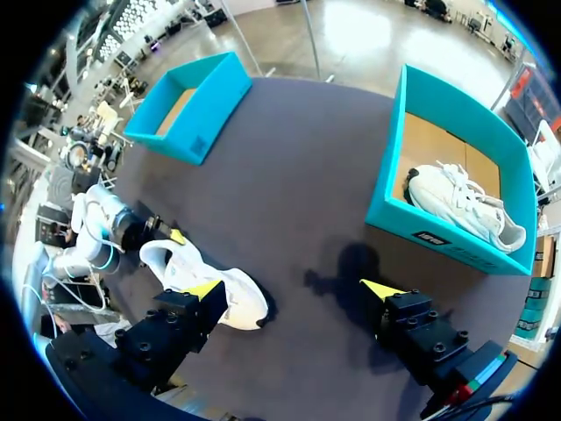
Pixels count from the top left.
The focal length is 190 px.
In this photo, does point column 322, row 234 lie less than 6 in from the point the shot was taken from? no
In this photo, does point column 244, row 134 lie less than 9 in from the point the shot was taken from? no
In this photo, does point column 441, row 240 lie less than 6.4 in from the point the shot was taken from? no
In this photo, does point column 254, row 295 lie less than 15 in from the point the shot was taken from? yes
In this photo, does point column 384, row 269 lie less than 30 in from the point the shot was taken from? yes
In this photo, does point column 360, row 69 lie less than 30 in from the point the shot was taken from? no
